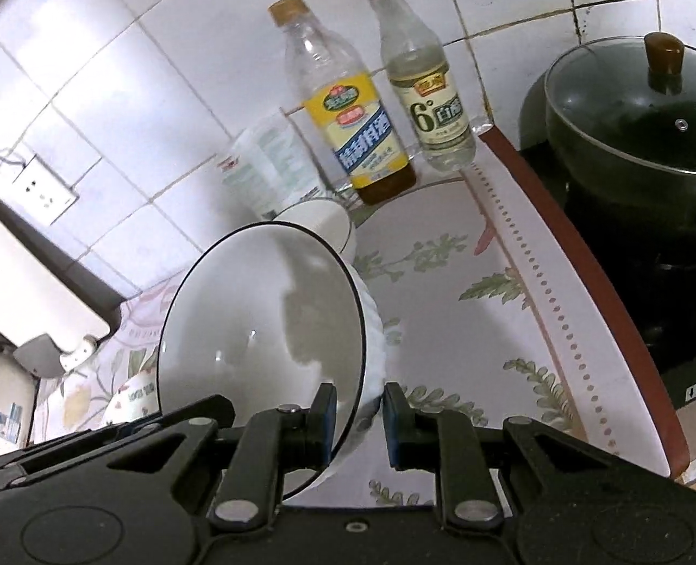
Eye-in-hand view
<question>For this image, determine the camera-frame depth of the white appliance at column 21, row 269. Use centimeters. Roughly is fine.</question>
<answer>It's about 48 cm away.</answer>
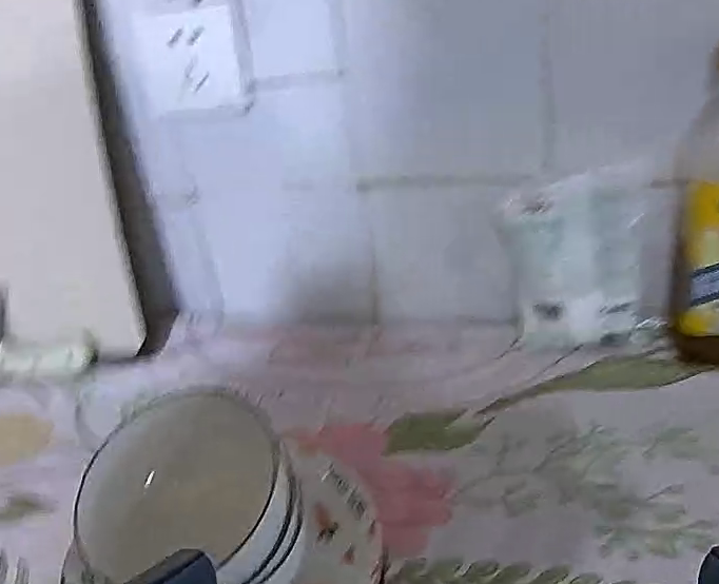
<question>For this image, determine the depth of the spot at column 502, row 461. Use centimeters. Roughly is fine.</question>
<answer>It's about 52 cm away.</answer>
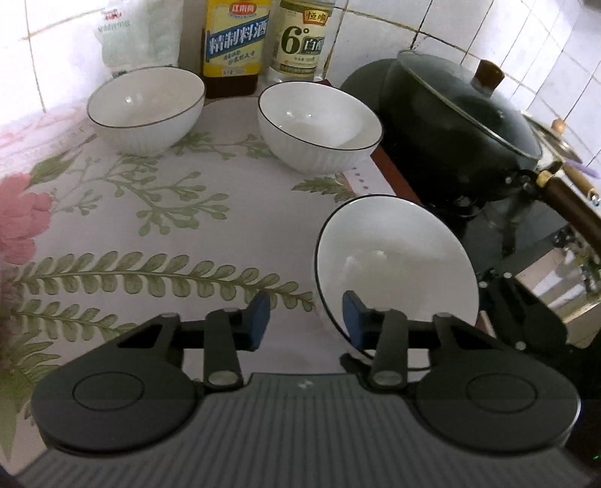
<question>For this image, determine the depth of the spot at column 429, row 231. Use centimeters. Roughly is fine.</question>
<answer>It's about 19 cm away.</answer>
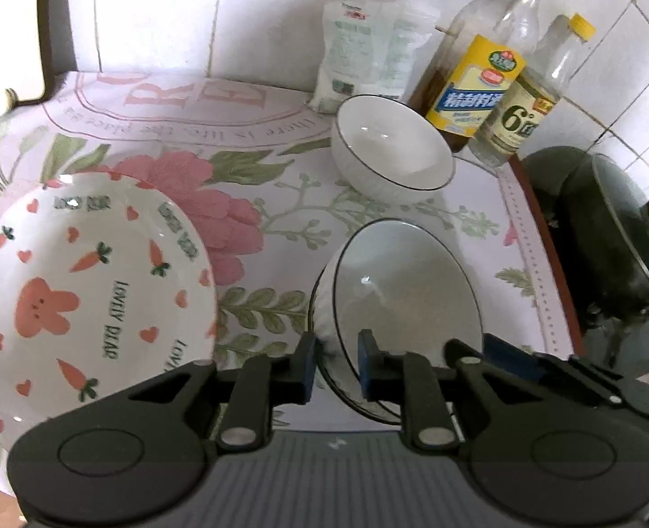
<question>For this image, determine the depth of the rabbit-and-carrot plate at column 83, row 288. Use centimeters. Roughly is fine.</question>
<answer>It's about 18 cm away.</answer>
